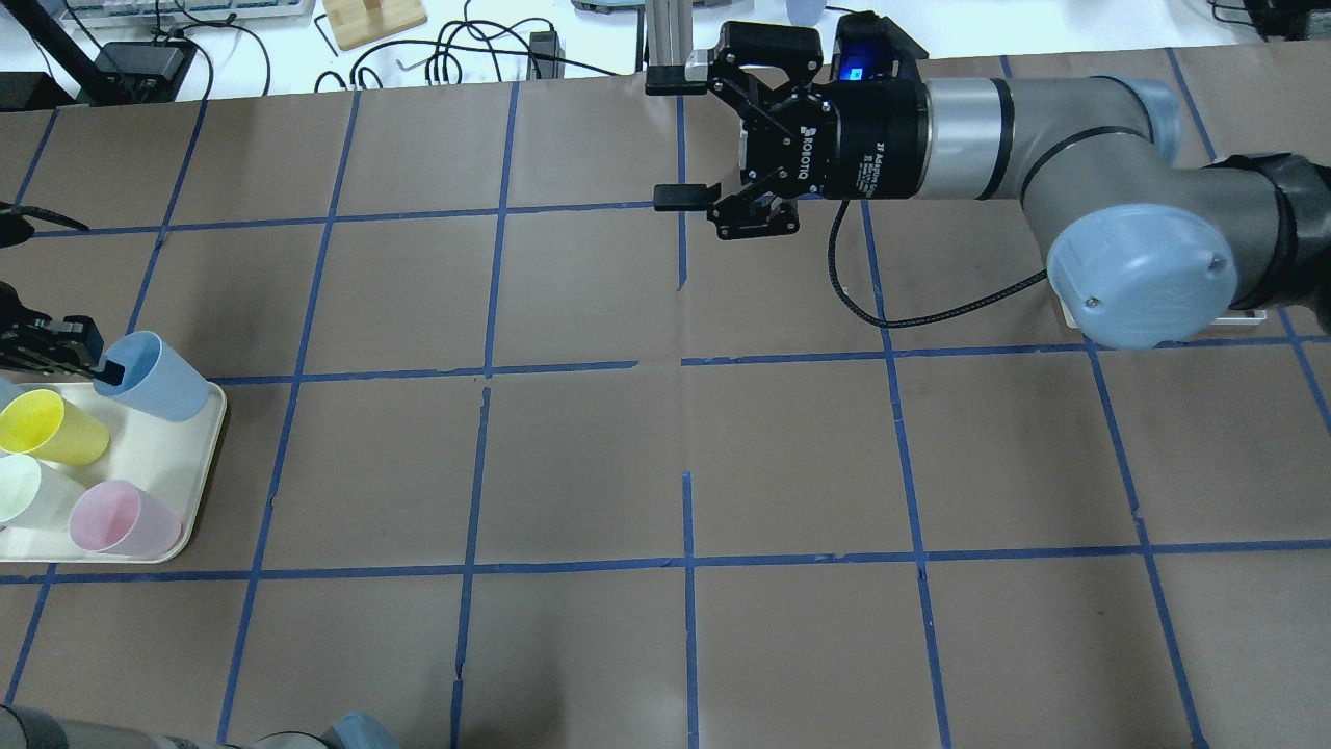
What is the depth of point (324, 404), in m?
0.886
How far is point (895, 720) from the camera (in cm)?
71.0
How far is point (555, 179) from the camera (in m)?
1.006
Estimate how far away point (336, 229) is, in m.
0.993
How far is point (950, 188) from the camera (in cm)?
46.2
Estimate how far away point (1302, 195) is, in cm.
36.6
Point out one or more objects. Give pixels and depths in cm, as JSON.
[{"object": "wooden stand", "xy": [353, 23], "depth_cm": 126.0}, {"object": "cream white cup", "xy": [33, 493], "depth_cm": 77.8}, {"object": "yellow cup", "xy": [35, 422], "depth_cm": 84.4}]
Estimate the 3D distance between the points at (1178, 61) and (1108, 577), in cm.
76.4
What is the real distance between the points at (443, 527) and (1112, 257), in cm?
69.8
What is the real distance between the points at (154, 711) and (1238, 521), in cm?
115.4
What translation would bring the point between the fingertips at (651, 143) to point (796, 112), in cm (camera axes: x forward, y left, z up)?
-3.5, -9.0, 0.8
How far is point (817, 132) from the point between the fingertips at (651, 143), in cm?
10.9
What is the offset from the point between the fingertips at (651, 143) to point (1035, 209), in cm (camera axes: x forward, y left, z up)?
-6.0, -22.6, -5.8
